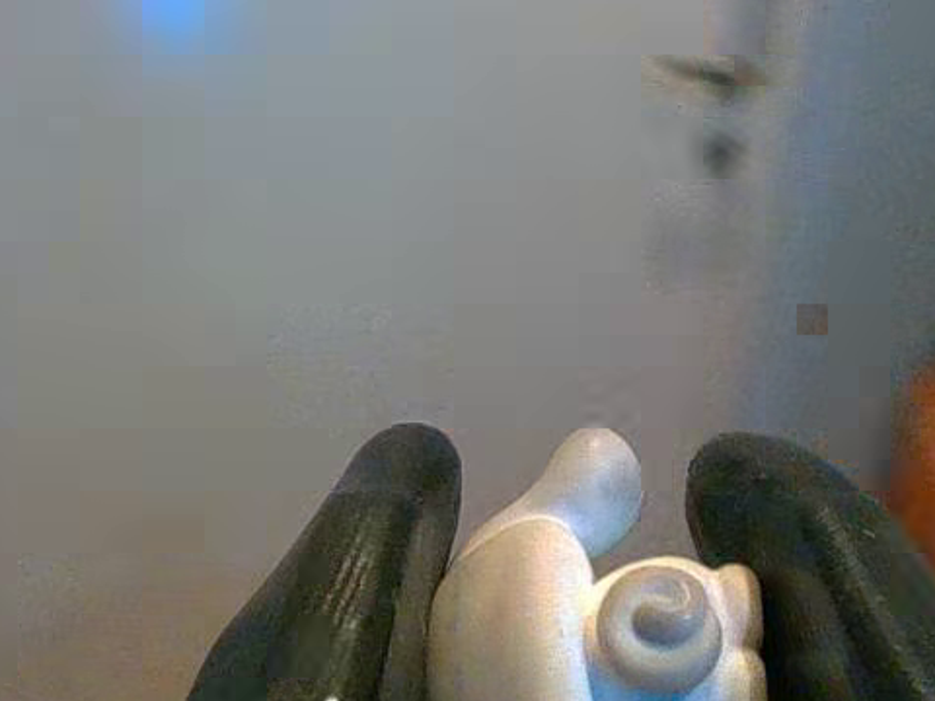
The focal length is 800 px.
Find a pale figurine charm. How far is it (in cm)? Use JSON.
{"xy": [579, 688], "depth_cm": 7.0}
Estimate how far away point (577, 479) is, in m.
0.09
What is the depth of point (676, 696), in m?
0.07
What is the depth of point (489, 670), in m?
0.07
